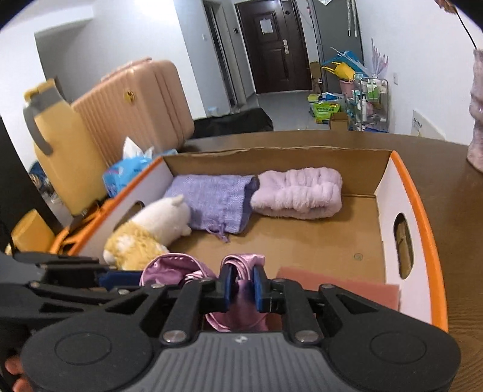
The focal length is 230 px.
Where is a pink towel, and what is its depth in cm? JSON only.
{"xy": [305, 194], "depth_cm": 23.6}
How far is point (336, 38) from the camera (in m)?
1.819
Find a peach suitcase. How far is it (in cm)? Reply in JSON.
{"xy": [139, 102], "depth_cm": 37.1}
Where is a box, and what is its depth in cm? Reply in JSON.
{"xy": [339, 120], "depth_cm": 173.2}
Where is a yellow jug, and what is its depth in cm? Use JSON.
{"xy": [68, 154], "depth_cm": 34.4}
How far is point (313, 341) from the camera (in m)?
0.051
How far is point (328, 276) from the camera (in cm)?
19.1
